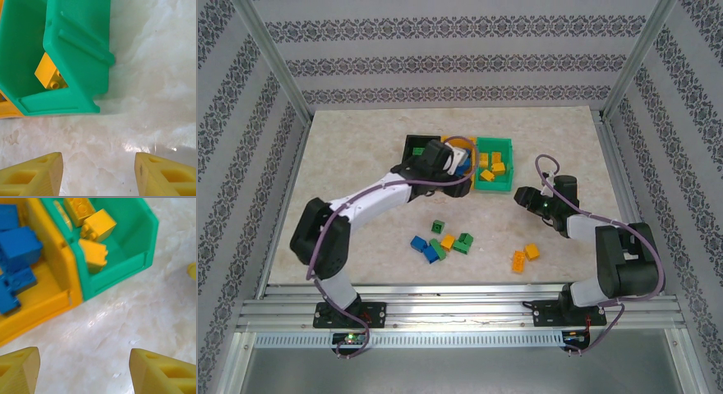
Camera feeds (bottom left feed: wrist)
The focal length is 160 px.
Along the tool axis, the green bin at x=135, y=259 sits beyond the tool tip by 0.150 m.
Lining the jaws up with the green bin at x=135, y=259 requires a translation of 0.069 m to the right and 0.023 m up.
